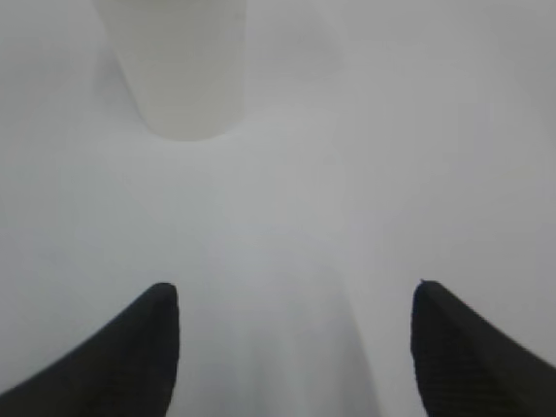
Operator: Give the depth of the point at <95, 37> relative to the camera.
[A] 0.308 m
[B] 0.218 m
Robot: A
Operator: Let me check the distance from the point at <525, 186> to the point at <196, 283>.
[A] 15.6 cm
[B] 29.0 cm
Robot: A
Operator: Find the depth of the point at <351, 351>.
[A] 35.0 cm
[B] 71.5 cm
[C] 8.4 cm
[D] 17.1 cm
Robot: D
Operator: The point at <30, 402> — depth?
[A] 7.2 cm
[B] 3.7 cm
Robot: A
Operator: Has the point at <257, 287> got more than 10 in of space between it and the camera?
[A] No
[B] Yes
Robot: A
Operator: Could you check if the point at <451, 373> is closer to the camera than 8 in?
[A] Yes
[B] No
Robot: A
